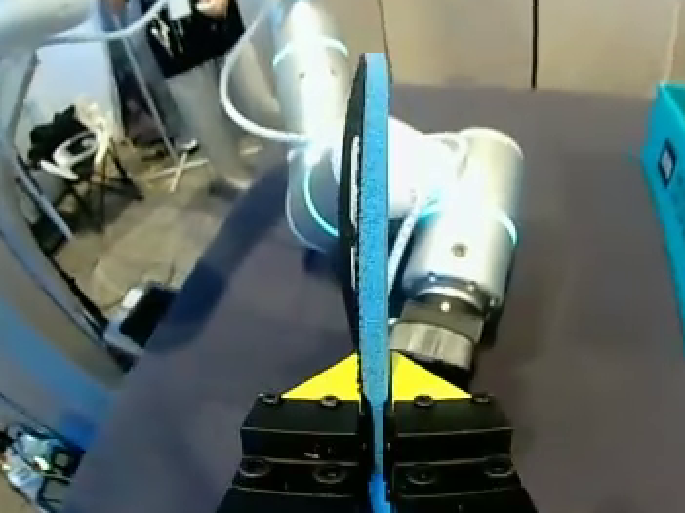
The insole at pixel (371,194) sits 9.5 cm from the camera.
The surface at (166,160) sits 243.3 cm from the camera.
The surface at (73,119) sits 189.6 cm from the camera.
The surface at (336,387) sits 10.2 cm from the camera.
